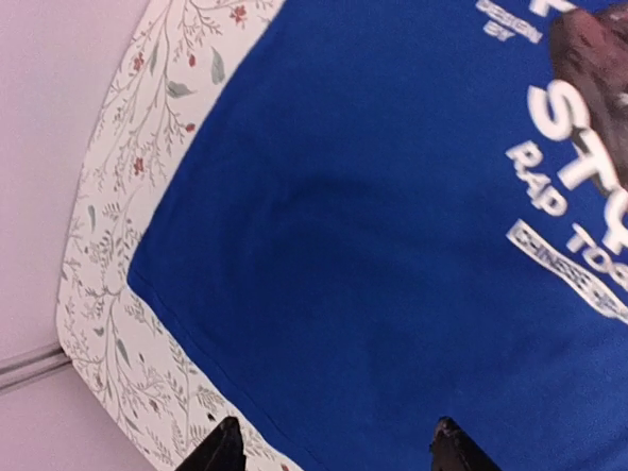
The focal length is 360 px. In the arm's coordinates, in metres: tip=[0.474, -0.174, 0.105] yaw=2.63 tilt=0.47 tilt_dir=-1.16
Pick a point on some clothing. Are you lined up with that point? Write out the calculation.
Clothing: at (400, 236)
Where the gripper would land: (413, 319)
Offset right in the image ~ -0.009 m
Offset up in the image ~ 0.045 m
Image right, in the arm's axes = (cos(yaw), sin(yaw)) = (cos(2.63), sin(2.63)) = (-0.872, 0.490)
Image up, in the arm's axes = (-sin(yaw), cos(yaw)) = (-0.490, -0.872)
Move = offset right * image right + offset up * image up = -0.009 * (-0.872, 0.490) + 0.045 * (-0.490, -0.872) = (-0.014, -0.044) m
Target = tip + move = (0.474, -0.174) + (-0.014, -0.044) = (0.460, -0.218) m
Distance to move = sqrt((-0.014)**2 + (-0.044)**2) = 0.046 m
Lined up (within 0.02 m)? 0.046 >= 0.02, so no
